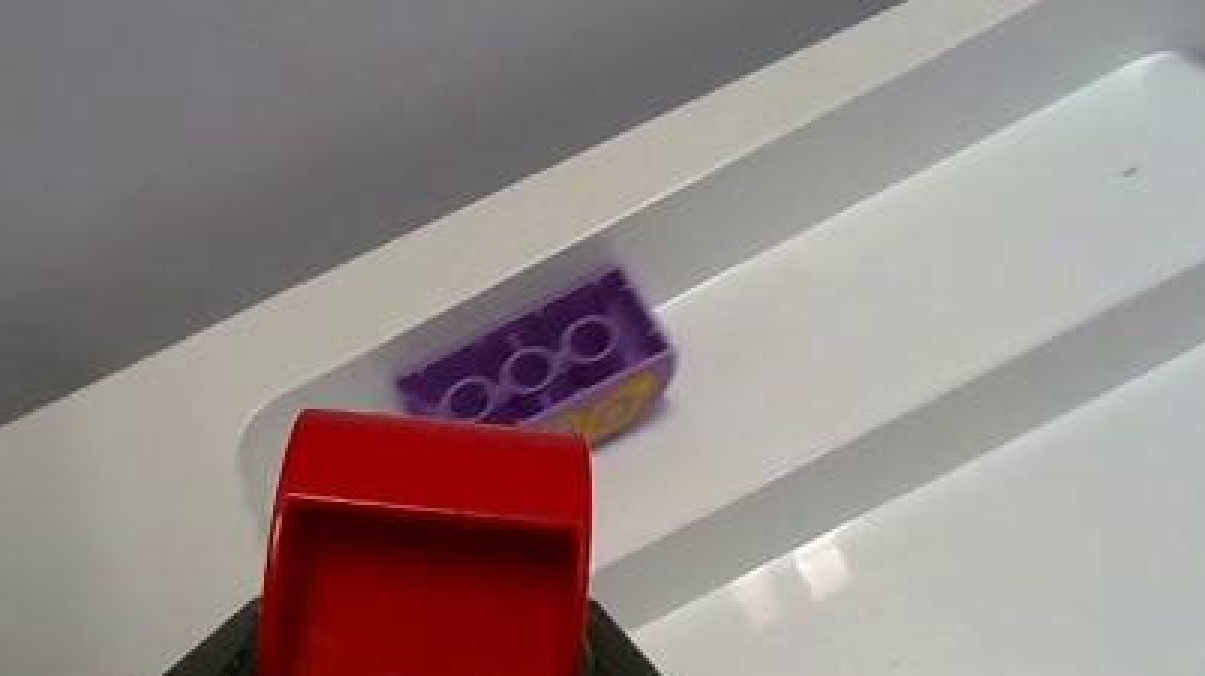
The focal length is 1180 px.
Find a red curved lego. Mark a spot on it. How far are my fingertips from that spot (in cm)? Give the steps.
Where the fingertips would meet: pixel (425, 629), depth ≈ 14.9 cm
Red curved lego: pixel (425, 599), depth ≈ 12.3 cm
Ahead = object depth − fingertip depth = 12.3 − 14.9 = -2.6 cm
Right of the fingertips ≈ 0.1 cm
Down from the fingertips ≈ -0.6 cm
Total distance = √(ahead² + right² + down²) = √((-2.6)² + 0.1² + (-0.6)²) = 2.7 cm
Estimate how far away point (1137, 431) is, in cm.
25.0
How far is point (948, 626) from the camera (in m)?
0.24
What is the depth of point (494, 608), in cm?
12.3
